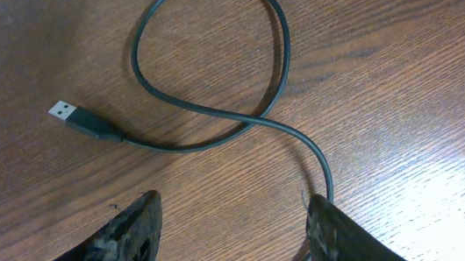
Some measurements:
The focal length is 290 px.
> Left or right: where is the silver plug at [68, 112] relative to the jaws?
Left
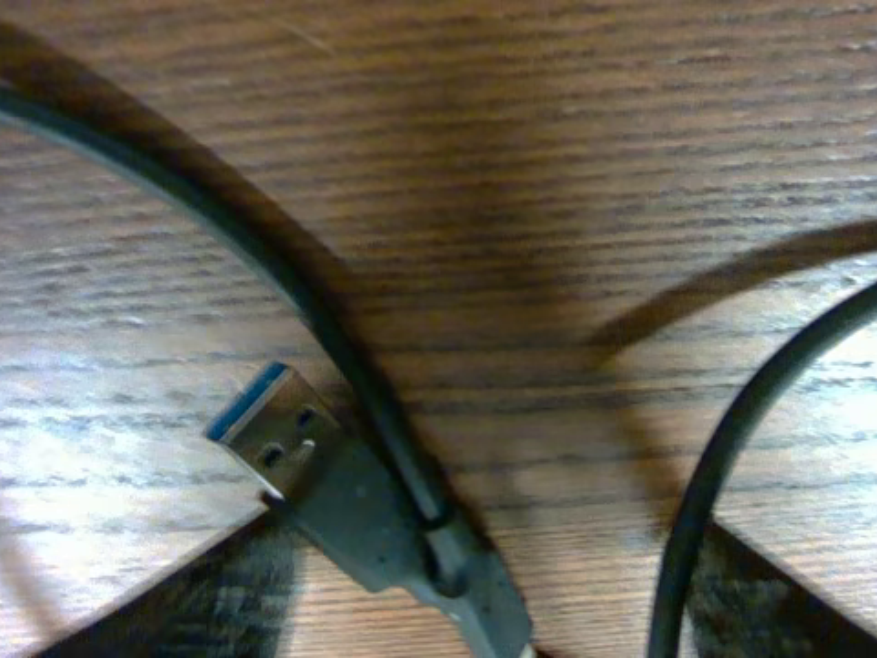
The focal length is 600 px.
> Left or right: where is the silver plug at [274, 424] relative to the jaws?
Left
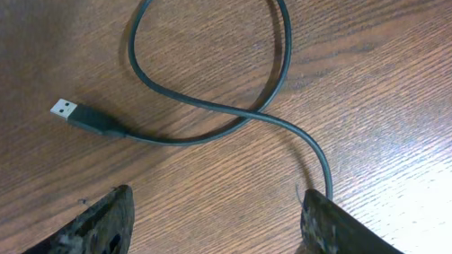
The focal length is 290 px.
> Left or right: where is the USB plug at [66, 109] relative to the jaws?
Left
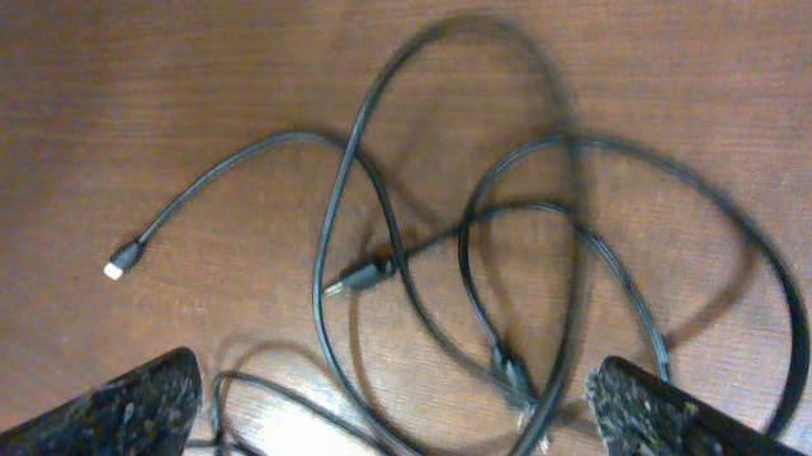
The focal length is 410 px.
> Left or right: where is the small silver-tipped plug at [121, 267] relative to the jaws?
Left
